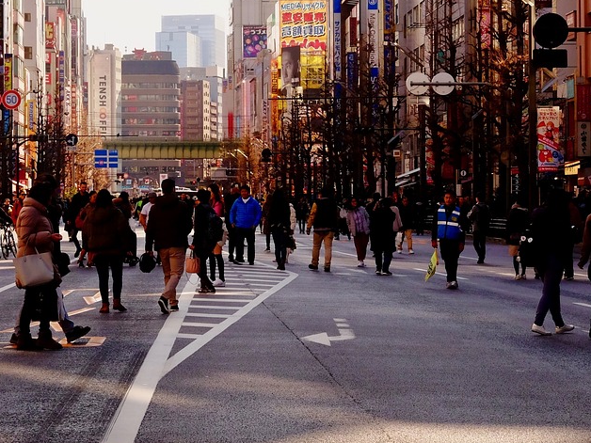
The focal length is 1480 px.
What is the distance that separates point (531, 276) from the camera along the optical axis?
30758 millimetres

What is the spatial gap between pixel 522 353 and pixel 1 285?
13738 millimetres

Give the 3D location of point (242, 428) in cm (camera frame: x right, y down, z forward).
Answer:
(-34, 132, 950)

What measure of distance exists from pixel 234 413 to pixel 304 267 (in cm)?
2385

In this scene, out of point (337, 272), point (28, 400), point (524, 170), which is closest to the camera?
point (28, 400)

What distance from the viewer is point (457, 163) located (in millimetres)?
68805

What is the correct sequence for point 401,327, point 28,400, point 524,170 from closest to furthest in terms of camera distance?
point 28,400
point 401,327
point 524,170

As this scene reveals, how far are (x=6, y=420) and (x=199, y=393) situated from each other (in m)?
1.89

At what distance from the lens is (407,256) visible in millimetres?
42800

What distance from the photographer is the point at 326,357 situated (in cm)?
1394

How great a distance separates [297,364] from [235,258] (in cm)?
2428

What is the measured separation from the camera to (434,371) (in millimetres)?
12865

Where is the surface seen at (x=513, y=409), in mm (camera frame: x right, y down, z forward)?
(1508, 1306, 10532)

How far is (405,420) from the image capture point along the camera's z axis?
9.94 m

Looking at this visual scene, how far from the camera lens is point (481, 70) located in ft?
200

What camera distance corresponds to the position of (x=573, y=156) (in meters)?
67.0

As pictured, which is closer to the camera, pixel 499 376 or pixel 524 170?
pixel 499 376

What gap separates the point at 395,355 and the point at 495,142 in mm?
49847

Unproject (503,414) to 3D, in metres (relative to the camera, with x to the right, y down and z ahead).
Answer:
(1.41, 1.31, 10.30)

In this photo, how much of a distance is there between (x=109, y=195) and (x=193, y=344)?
4610 millimetres

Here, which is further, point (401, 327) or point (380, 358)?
point (401, 327)

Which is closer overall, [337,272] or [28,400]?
[28,400]

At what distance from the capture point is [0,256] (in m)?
40.6
